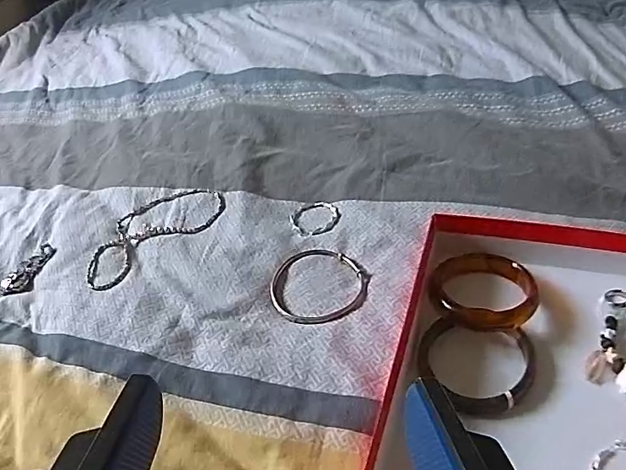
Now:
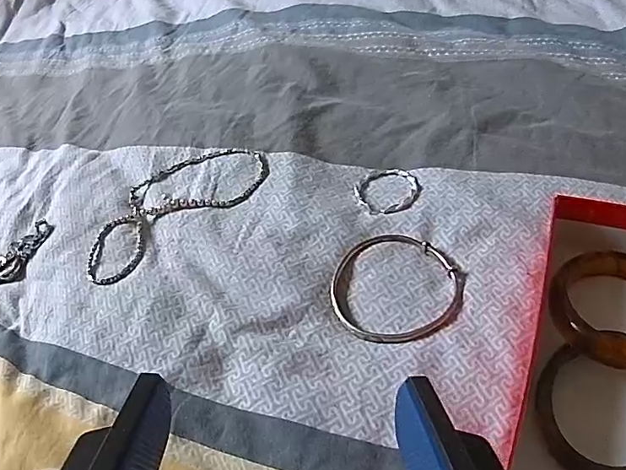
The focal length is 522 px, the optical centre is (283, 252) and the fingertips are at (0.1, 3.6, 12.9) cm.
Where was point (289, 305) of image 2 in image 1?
[241, 300]
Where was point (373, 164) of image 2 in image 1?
[305, 199]
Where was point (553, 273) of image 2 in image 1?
[430, 270]
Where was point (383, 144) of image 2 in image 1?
[313, 184]
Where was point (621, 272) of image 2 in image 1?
[491, 269]
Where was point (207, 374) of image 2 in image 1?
[181, 348]
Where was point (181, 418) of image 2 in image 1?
[163, 377]
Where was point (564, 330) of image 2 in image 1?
[439, 308]
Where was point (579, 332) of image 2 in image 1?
[450, 309]
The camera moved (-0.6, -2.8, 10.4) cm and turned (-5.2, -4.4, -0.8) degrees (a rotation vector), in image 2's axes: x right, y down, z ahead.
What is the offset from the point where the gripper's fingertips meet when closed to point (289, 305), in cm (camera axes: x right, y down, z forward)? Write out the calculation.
Match in image 1: (241, 300)
Lens distortion: small
Corrected for the turn = (241, 300) rotated by (5.2, 4.4, 0.8) degrees = (281, 252)
Shift in y = 252 - 305 = -53 px
Pixels from centre = 252 - 252 = 0 px
Depth = (focal length * move down - pixels from centre * move ahead) / shift = (522 * (-2.8) - 0 * 10.4) / (-53) = (-1461.6 - 0) / (-53) = -1461.6 / (-53) = 27.6 cm
Right of the camera = (x - centre x) * depth / focal length = (289 - 283) * 27.6 / 522 = 0.3 cm
Down from the camera = (y - centre y) * depth / focal length = (305 - 252) * 27.6 / 522 = 2.8 cm
From the fingertips = (right, down, depth) - fingertips = (0.3, 2.8, 27.6) - (0.1, 3.6, 12.9) = (0.2, -0.8, 14.7) cm
Would the fingertips close on that exact spot? no
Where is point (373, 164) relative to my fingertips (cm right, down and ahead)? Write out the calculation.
Match in image 1: (305, 199)
Lens distortion: too large to triangulate
Estimated depth ≈ 33.8 cm
Right of the camera = (x - centre x) * depth / focal length = (373 - 283) * 33.8 / 522 = 5.8 cm
Down from the camera = (y - centre y) * depth / focal length = (164 - 252) * 33.8 / 522 = -5.7 cm
From the fingertips = (right, down, depth) - fingertips = (5.8, -5.7, 33.8) - (0.1, 3.6, 12.9) = (5.7, -9.3, 20.9) cm
Would the fingertips close on that exact spot? no
